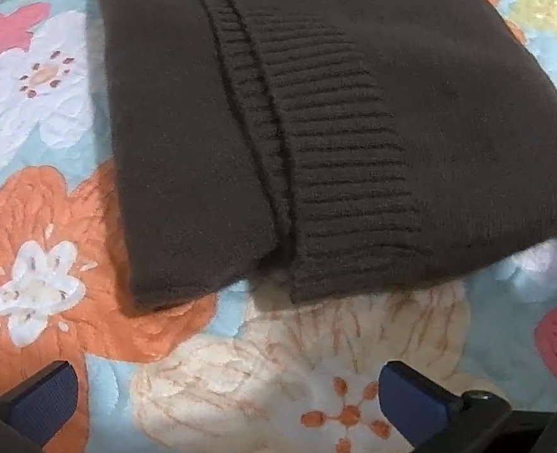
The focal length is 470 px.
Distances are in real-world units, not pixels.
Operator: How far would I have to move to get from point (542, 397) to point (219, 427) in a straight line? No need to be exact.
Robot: ~15 cm
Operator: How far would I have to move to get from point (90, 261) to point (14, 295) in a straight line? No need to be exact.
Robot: ~5 cm
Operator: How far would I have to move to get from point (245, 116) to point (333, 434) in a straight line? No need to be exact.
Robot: ~15 cm
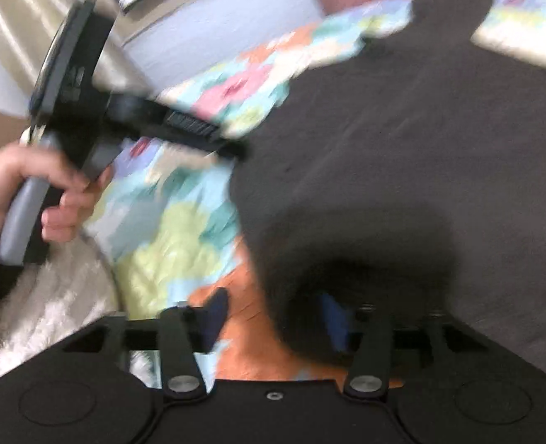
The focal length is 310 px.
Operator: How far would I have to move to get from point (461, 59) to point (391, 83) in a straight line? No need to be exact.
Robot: ~9 cm
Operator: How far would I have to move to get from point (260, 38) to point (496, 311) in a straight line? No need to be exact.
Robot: ~105 cm
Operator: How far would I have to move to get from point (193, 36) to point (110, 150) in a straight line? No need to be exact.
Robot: ~92 cm
